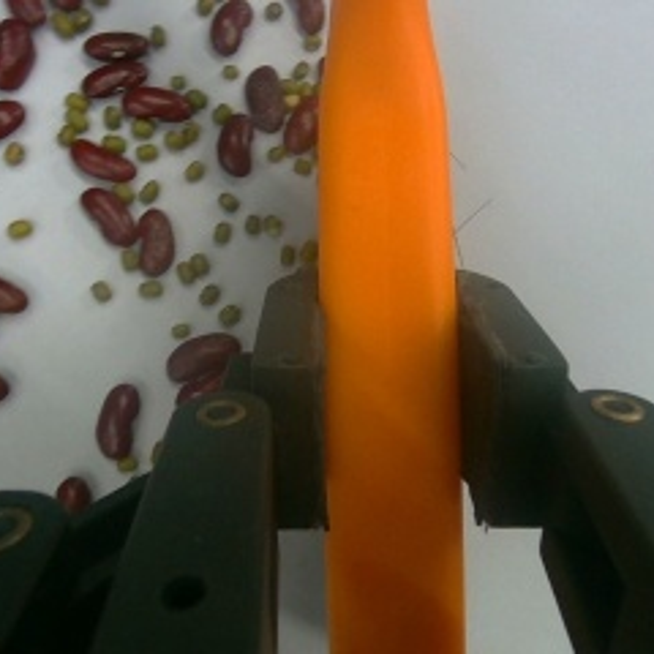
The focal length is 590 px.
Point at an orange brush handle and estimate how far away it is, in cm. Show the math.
Position in the image: (391, 339)
Opposite edges: (326, 328), (459, 325)
Size in pixels = sqrt((459 - 326)^2 + (328 - 325)^2) = 133 px
Physical size ≈ 1.9 cm
Depth = focal length * physical size / size in pixels = 590 * 1.9 / 133 = 8.4 cm
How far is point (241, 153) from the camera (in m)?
0.149
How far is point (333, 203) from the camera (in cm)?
8.3
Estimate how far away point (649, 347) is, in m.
0.184
